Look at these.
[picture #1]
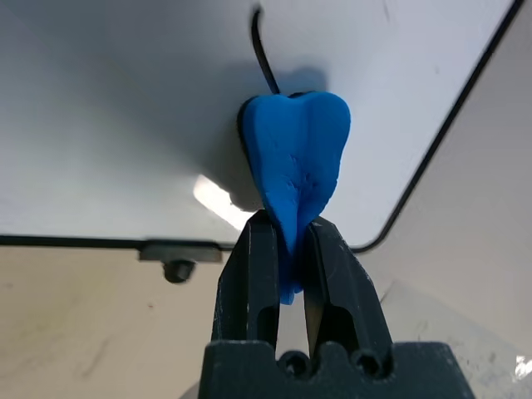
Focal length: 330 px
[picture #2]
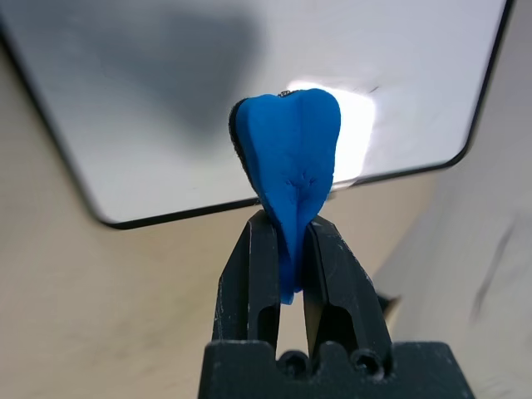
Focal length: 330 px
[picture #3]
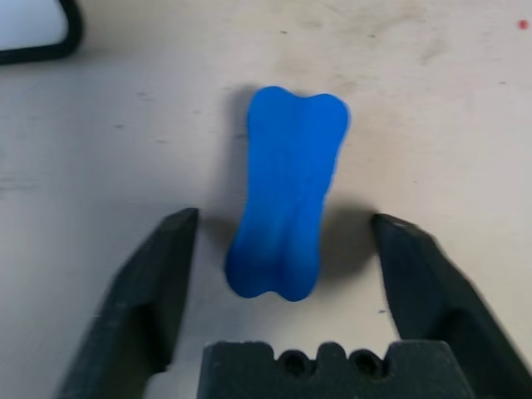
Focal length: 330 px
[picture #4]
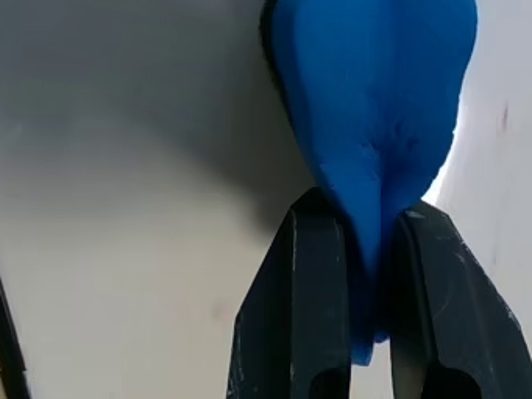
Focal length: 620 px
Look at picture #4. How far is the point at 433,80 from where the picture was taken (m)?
The point at 433,80 sits about 0.101m away.
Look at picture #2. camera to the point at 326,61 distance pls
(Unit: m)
The point at 326,61 sits about 0.140m away.
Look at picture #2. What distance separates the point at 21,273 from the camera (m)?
Its depth is about 0.138m.
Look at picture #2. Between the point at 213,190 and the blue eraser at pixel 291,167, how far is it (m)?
~0.068m
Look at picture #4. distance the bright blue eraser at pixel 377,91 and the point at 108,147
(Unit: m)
My estimate is 0.051m.
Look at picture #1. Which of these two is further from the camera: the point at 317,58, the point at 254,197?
It's the point at 254,197.
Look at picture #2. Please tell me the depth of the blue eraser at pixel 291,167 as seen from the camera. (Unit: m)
The depth is 0.103m.
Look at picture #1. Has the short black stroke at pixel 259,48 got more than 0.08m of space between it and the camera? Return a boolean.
True
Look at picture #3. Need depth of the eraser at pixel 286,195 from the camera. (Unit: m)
Approximately 0.107m.
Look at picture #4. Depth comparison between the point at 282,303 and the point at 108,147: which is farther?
The farther one is the point at 108,147.
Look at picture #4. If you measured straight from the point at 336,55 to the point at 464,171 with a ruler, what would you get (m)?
About 0.051m apart.
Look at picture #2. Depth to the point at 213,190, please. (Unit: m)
The point at 213,190 sits about 0.162m away.
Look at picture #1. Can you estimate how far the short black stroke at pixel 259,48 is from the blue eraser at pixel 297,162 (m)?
That's roughly 0.037m.
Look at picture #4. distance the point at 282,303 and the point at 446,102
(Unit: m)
Around 0.044m, point to point.
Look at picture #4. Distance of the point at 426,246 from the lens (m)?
Around 0.101m.
